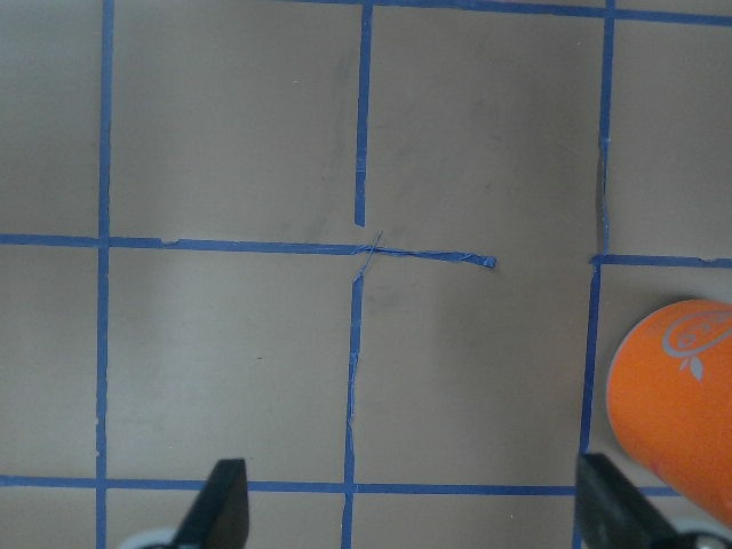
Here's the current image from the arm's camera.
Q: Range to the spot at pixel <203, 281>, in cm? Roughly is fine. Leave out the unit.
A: 51
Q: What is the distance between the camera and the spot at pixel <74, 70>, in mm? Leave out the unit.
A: 496
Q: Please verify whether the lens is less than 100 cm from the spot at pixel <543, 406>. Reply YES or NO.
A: YES
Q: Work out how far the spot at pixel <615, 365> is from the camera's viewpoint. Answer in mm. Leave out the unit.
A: 516
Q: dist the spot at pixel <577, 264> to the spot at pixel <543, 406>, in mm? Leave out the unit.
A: 146
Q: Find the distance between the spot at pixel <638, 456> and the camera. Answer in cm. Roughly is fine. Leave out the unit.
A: 49
